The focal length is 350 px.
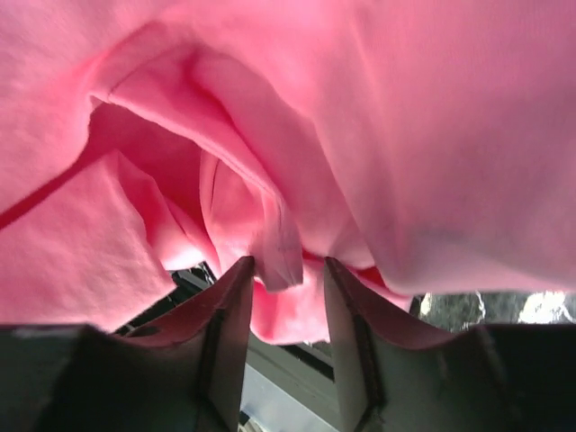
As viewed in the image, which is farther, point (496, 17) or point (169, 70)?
point (169, 70)

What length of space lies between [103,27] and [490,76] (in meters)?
0.12

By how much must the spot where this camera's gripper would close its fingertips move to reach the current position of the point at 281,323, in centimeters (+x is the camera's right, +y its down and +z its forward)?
(-0.3, 3.0, 1.9)

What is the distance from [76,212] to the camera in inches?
5.85

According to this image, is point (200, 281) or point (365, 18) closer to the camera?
point (365, 18)

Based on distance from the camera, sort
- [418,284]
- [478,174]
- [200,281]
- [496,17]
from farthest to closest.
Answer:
[200,281], [418,284], [478,174], [496,17]

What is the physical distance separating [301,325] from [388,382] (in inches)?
4.53

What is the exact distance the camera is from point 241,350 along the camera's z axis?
0.384ft

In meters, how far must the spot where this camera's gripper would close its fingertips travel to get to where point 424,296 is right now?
0.08

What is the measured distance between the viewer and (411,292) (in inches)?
5.68

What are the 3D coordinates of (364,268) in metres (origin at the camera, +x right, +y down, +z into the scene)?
(0.031, 0.021, 0.149)

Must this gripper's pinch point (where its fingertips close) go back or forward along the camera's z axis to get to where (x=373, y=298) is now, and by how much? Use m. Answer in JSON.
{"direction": "back", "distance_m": 0.051}

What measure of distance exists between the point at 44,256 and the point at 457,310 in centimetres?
18.9

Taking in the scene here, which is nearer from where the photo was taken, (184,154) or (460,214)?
(460,214)

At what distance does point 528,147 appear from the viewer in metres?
0.10

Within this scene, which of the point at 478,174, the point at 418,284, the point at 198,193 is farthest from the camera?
the point at 198,193

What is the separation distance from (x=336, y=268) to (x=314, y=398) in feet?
1.07

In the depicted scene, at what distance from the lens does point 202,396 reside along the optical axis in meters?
0.07

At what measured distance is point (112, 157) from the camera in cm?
14.9

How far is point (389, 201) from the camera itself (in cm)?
12.9

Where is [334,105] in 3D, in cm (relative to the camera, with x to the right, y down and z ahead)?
(1.4, -3.8, 11.8)

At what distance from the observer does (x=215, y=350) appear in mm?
78

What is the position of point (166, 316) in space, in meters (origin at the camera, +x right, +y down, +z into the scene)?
(-0.031, 0.024, 0.087)

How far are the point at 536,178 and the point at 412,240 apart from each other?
4.4 cm

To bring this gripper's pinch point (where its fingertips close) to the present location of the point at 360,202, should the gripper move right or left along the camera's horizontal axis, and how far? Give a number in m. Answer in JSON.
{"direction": "right", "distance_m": 0.027}

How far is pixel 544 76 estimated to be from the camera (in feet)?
0.30

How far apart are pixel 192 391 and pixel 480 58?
10.7 centimetres
